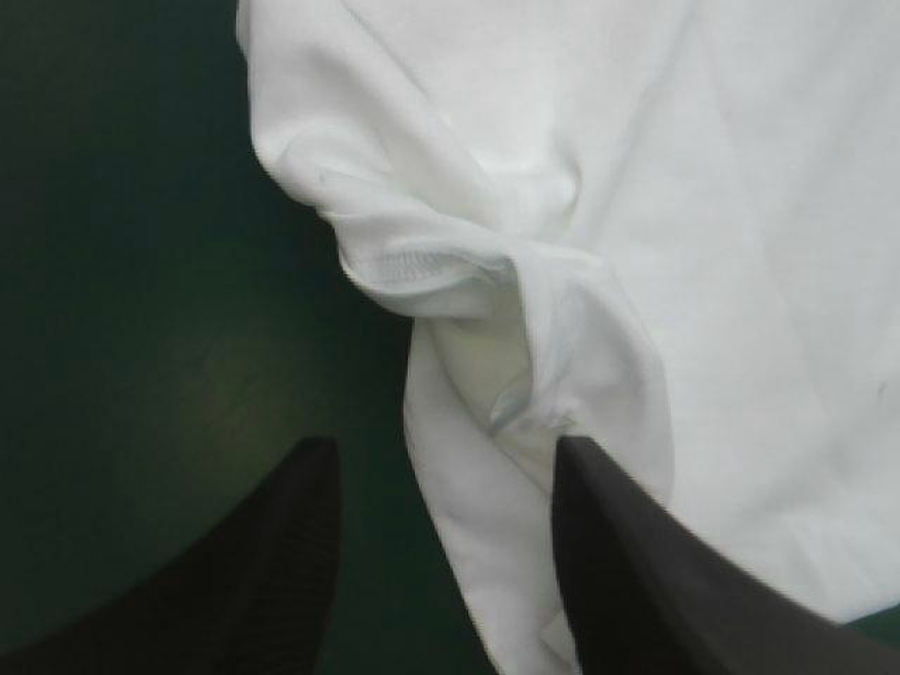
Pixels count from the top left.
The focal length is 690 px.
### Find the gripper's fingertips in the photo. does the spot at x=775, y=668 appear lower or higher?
The spot at x=775, y=668 is lower in the photo.

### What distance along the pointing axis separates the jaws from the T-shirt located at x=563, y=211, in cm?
Along where the gripper points, the separation between its tips and the T-shirt located at x=563, y=211 is 8.7cm.

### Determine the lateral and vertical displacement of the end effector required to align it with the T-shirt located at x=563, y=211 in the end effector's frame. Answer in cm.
The in-plane displacement from the gripper axis to the T-shirt located at x=563, y=211 amounts to 3.2cm to the right and 2.8cm up.

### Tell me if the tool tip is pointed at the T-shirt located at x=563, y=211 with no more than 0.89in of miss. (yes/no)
no

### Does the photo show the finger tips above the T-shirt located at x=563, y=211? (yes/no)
No.

